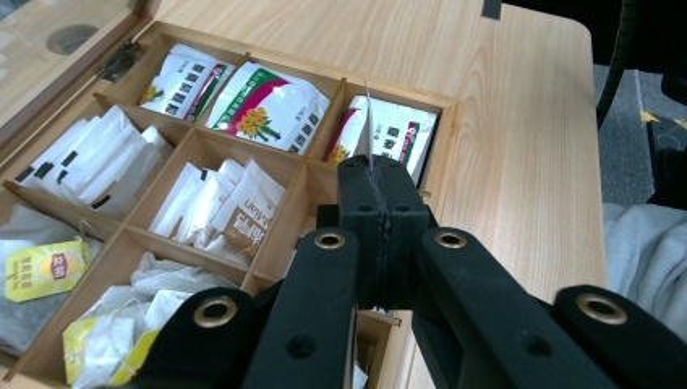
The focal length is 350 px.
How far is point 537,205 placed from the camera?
10.97 inches

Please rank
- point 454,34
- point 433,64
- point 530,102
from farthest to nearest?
point 454,34 > point 433,64 > point 530,102

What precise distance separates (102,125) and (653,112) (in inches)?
67.30

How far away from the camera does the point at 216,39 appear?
24.9 cm

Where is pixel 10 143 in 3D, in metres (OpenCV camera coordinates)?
(-0.175, -0.027, 0.184)

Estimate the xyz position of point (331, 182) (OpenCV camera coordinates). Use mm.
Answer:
(-7, -7, 205)

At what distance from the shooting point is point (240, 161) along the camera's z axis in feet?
0.711

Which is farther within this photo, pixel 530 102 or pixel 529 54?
pixel 529 54

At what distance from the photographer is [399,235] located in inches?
3.23

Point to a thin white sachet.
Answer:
[368, 128]

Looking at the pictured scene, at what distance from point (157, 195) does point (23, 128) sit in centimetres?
8.0

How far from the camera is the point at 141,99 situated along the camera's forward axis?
23.3cm

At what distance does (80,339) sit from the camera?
6.03 inches

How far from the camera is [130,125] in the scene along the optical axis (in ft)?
0.698

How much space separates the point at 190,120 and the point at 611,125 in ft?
4.872

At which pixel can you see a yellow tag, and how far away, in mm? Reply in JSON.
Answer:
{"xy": [44, 268], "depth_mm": 170}

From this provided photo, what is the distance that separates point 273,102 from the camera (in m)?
0.228

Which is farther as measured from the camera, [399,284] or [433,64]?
[433,64]

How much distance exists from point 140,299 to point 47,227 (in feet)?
0.247
